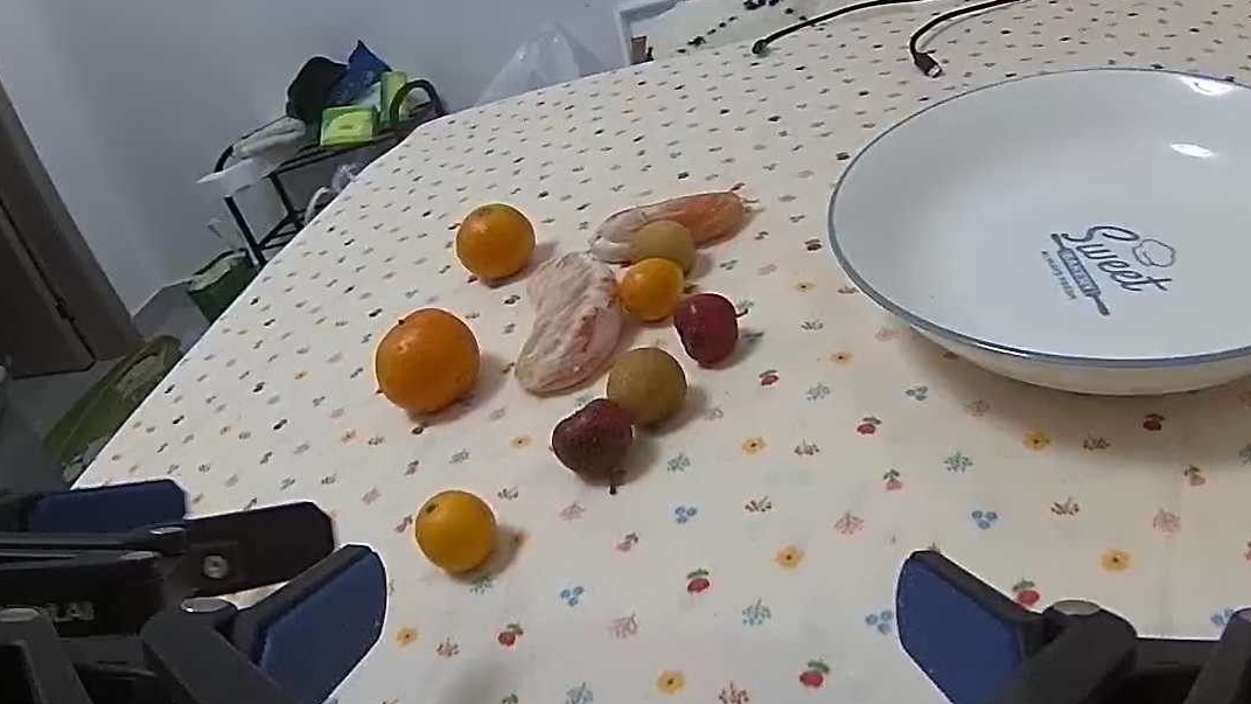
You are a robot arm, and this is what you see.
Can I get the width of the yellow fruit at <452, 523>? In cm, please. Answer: 2.6
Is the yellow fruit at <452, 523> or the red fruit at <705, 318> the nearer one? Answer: yellow fruit
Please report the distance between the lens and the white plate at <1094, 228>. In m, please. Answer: 0.297
